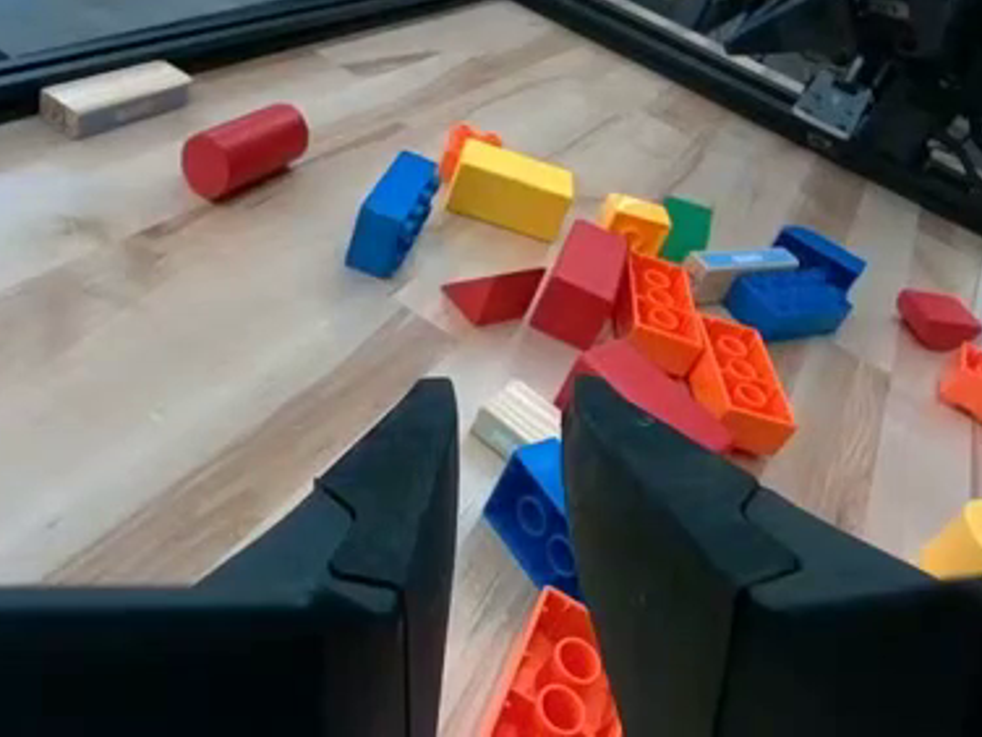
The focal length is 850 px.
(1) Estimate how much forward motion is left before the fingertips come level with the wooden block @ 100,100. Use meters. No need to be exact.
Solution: About 0.31 m
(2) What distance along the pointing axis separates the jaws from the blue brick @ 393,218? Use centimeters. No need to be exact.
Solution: About 25 cm
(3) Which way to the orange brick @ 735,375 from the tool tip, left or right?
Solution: Right
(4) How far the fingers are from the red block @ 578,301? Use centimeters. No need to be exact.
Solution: About 27 cm
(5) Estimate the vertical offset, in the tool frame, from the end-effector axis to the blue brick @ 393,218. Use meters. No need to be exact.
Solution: Down by 0.05 m
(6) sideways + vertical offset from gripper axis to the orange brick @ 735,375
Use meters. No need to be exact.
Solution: Right by 0.12 m / down by 0.11 m
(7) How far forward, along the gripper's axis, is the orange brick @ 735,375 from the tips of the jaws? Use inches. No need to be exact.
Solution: About 9 in
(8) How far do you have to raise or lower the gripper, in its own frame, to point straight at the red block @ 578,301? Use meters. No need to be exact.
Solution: Down by 0.08 m
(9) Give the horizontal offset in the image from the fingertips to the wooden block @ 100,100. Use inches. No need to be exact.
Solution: Left by 7 in
